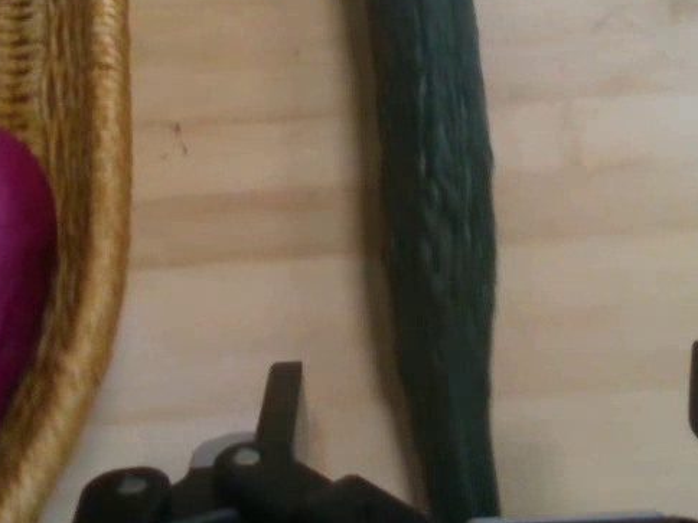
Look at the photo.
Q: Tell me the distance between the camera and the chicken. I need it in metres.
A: Not in frame.
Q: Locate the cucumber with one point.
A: (434, 205)
